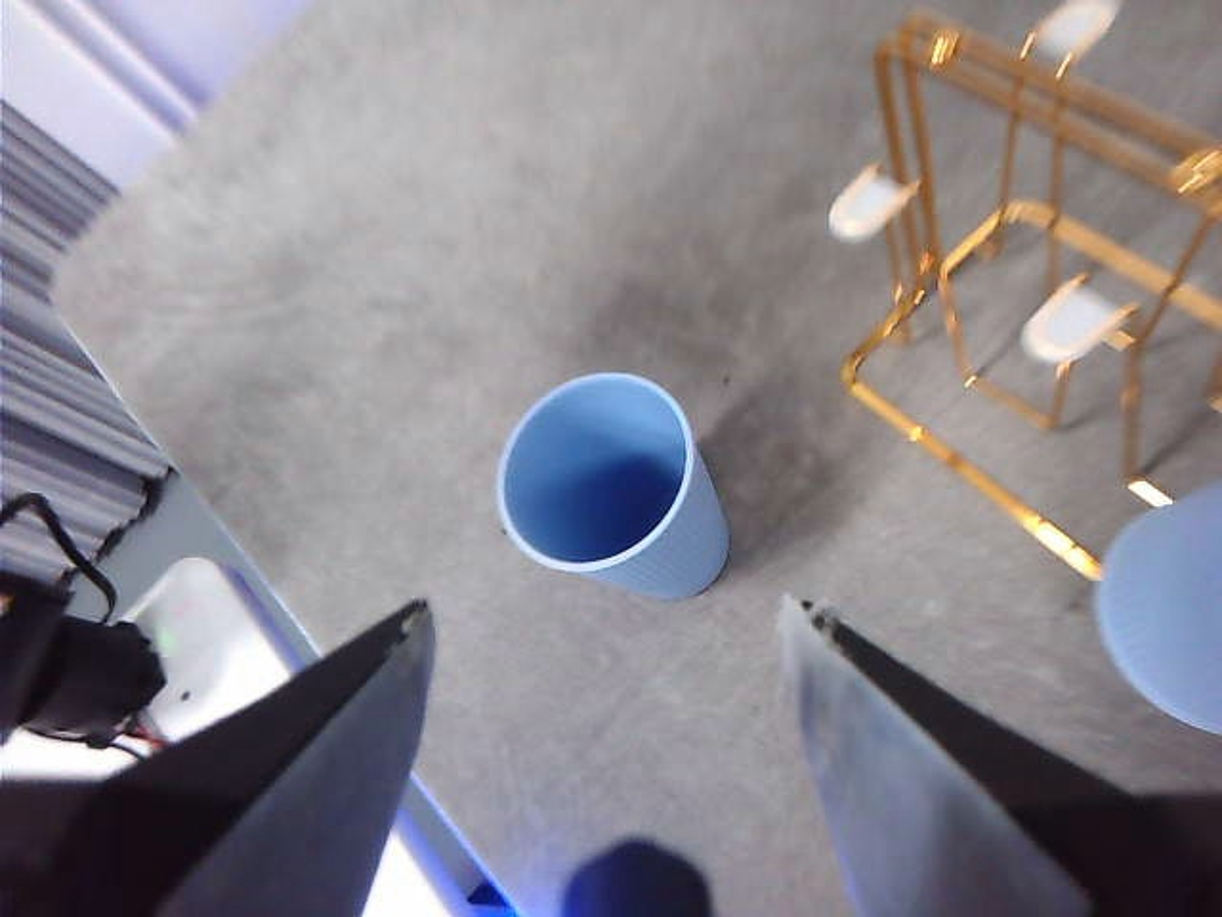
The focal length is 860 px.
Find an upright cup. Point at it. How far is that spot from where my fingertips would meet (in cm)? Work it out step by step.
Where the fingertips would meet: at (625, 621), depth ≈ 13.4 cm
Upright cup: at (608, 488), depth ≈ 41.6 cm
Ahead = object depth - fingertip depth = 41.6 - 13.4 = 28.2 cm
Right of the fingertips ≈ -0.9 cm
Down from the fingertips ≈ -1.0 cm
Total distance = √(ahead² + right² + down²) = √(28.2² + (-0.9)² + (-1.0)²) = 28.2 cm
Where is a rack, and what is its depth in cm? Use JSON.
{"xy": [1077, 323], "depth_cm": 25.6}
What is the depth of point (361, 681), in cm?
9.9
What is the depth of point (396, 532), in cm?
49.0
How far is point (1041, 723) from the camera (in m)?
0.343
